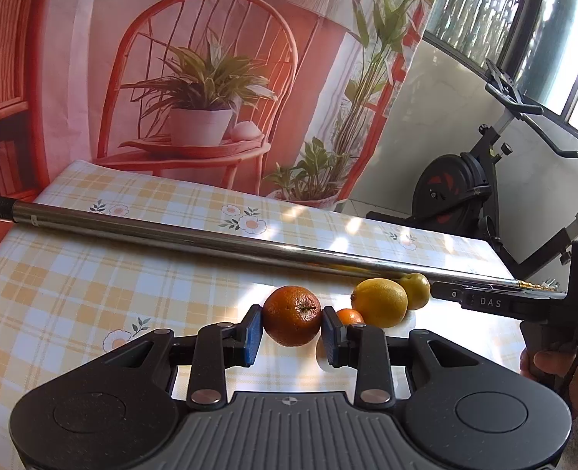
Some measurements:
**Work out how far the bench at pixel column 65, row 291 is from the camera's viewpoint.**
approximately 0.217 m

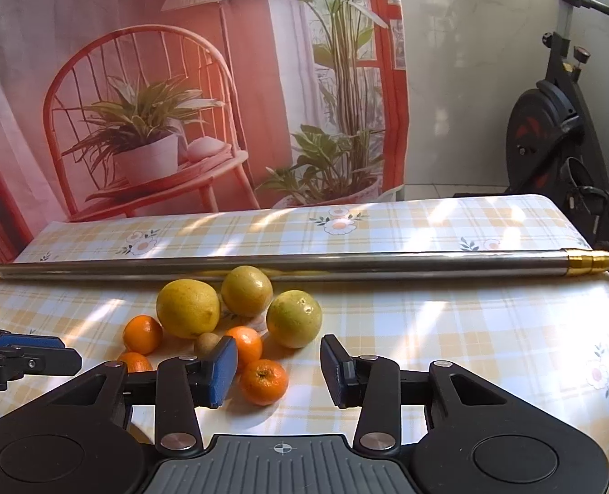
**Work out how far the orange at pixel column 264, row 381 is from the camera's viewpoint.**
approximately 0.232 m

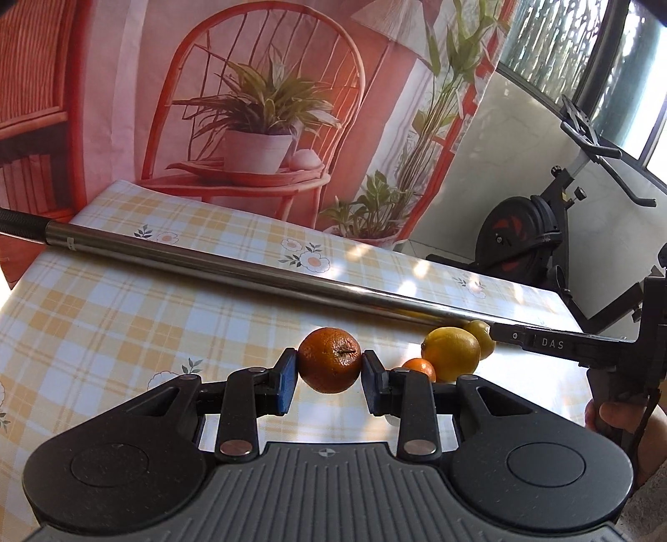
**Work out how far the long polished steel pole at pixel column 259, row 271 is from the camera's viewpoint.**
approximately 0.301 m

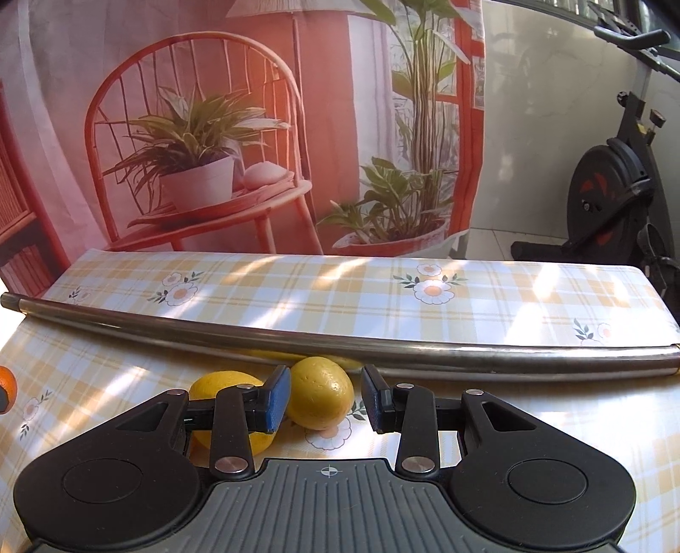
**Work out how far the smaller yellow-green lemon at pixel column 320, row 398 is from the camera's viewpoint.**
approximately 0.182 m

